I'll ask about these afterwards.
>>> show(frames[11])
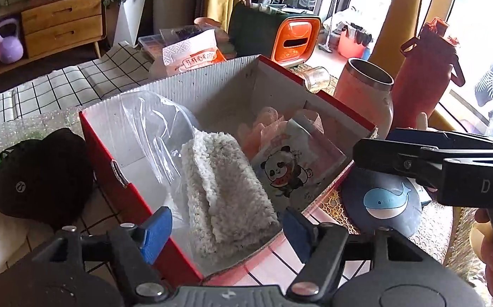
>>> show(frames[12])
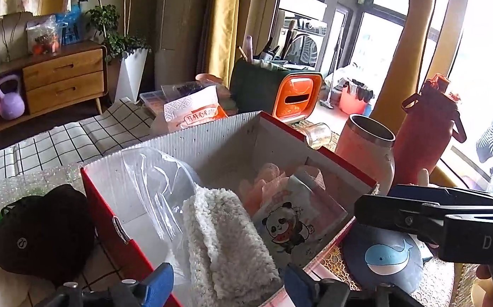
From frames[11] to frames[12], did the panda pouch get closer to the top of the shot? No.
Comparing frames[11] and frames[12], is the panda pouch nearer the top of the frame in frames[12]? No.
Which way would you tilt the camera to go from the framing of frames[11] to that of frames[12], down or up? Up.
